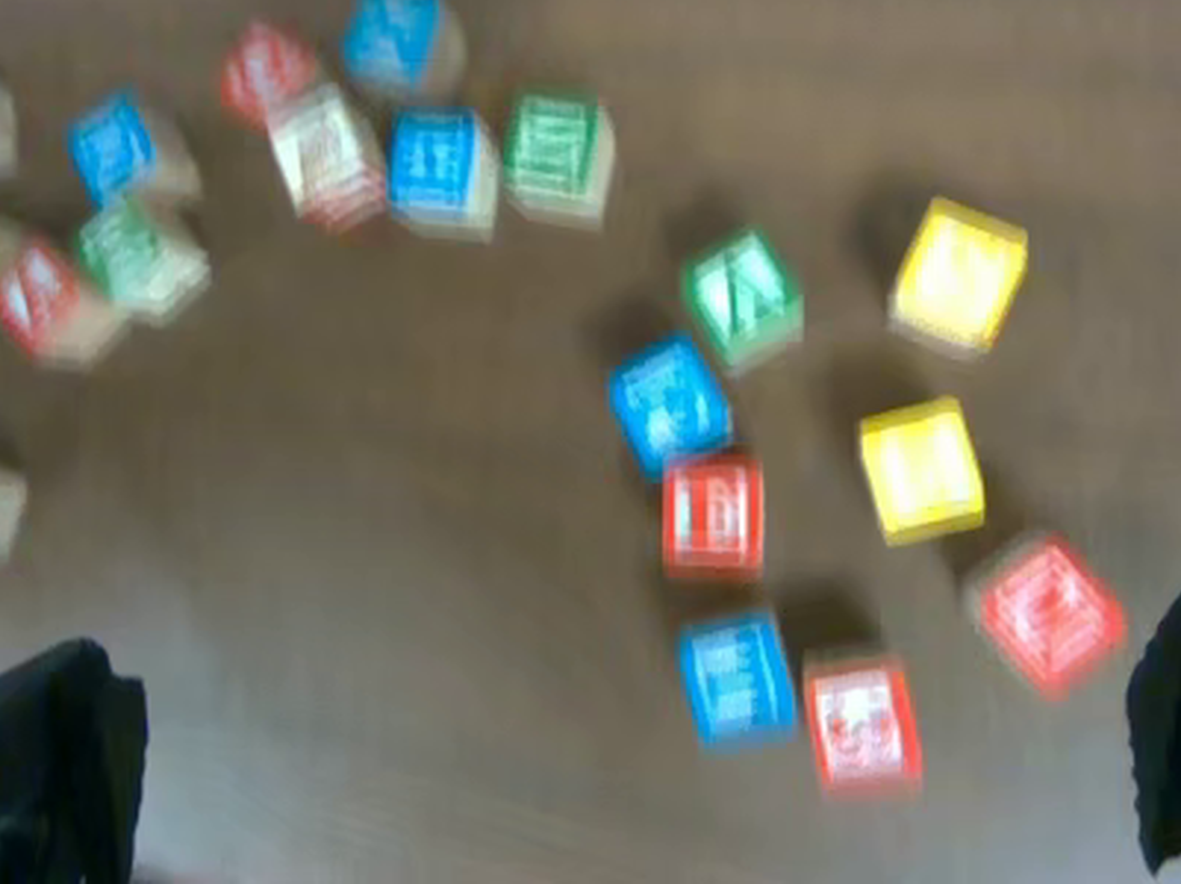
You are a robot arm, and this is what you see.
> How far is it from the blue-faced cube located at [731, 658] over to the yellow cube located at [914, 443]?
0.087 m
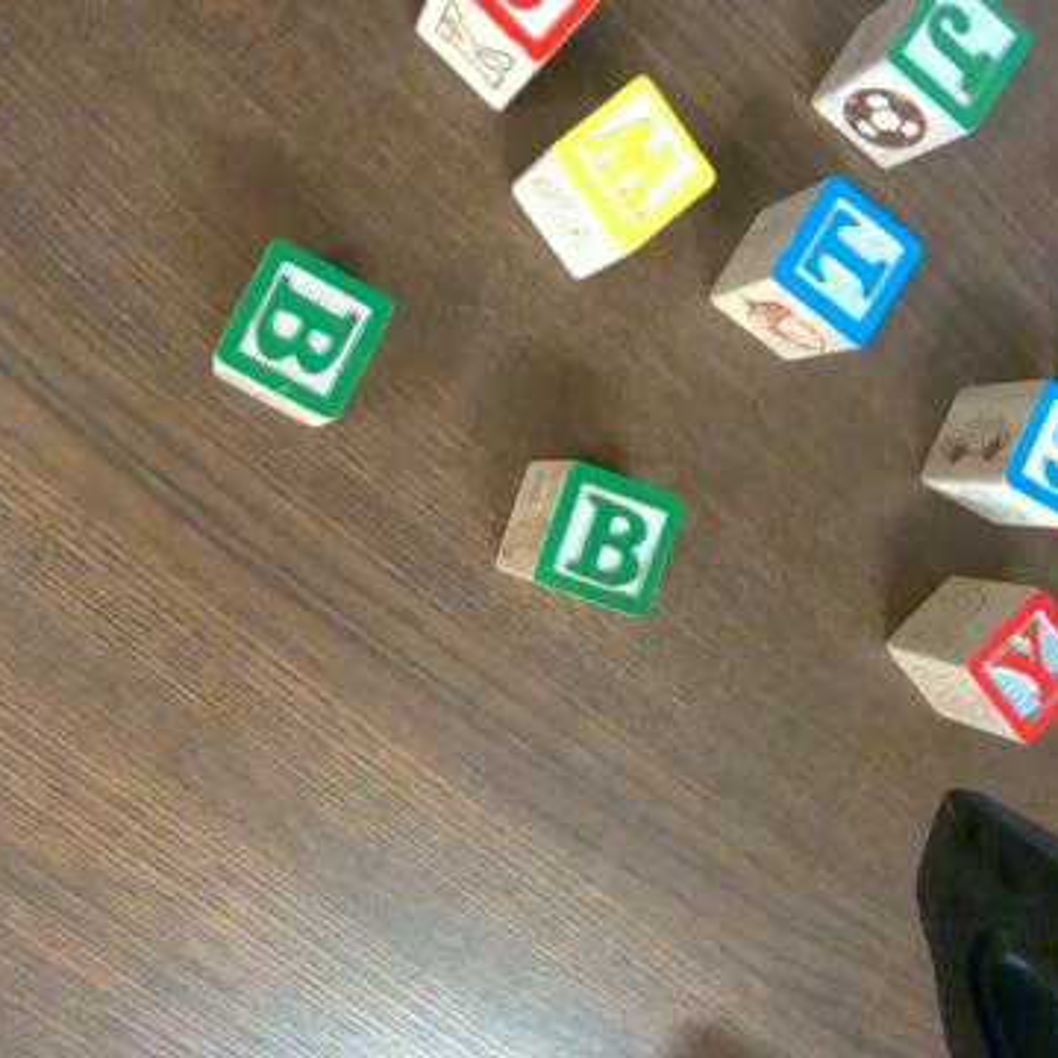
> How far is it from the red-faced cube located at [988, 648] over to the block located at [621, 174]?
0.151 m
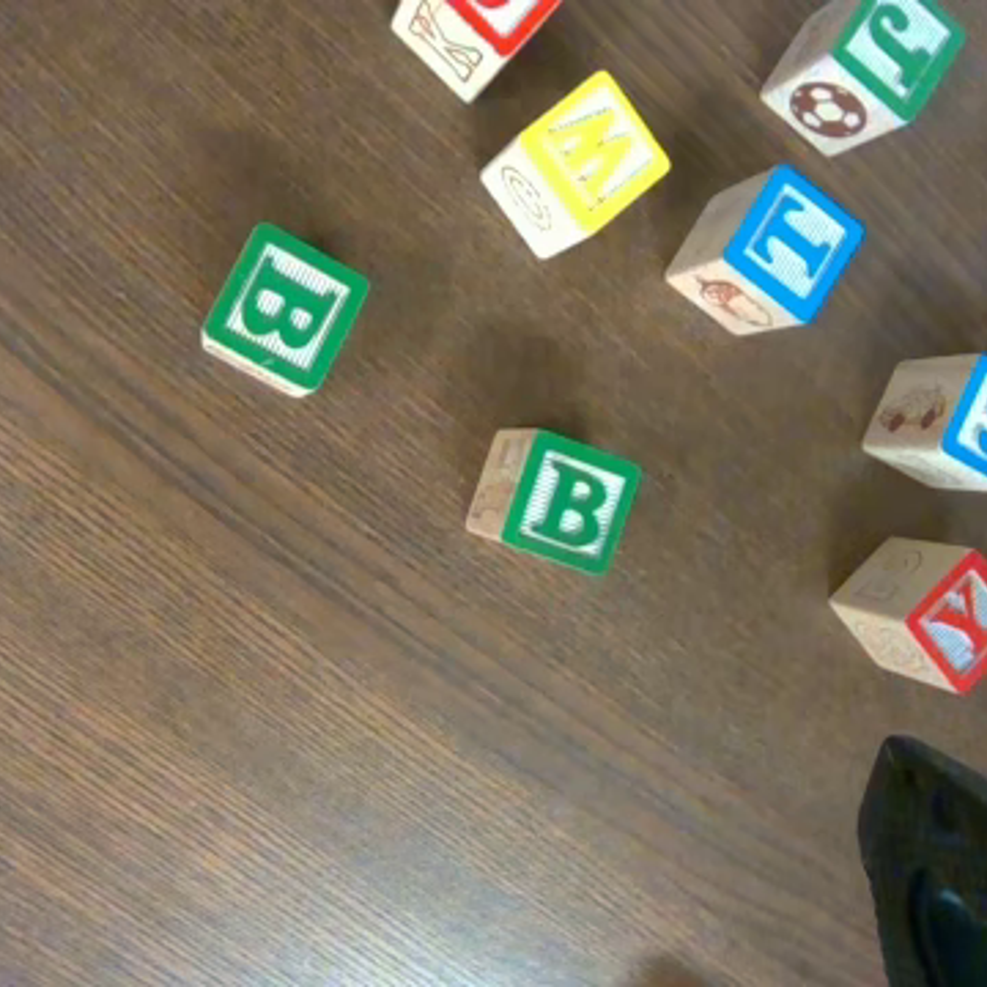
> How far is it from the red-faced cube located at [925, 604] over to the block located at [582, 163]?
0.151 m
